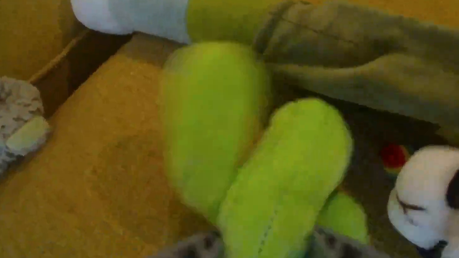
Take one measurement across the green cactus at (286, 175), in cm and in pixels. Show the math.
True span ≈ 6.3 cm
Opposite edges: (187, 203), (350, 158)
Span in pixels = √((350 - 187)² + (203 - 158)²) = 169 px
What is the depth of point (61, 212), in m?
0.128
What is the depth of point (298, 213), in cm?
10.4
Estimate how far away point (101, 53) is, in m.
0.210
